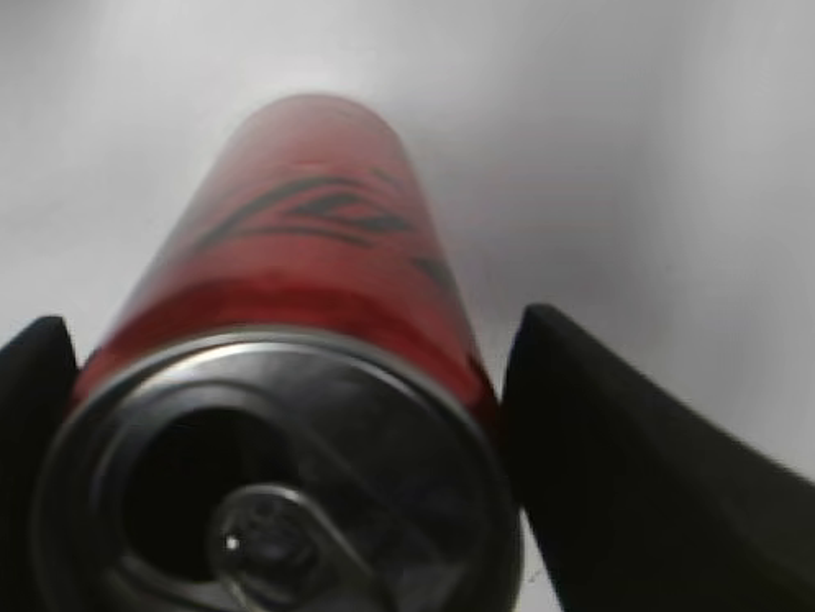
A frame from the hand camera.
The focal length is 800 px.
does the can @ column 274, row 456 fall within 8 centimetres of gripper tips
yes
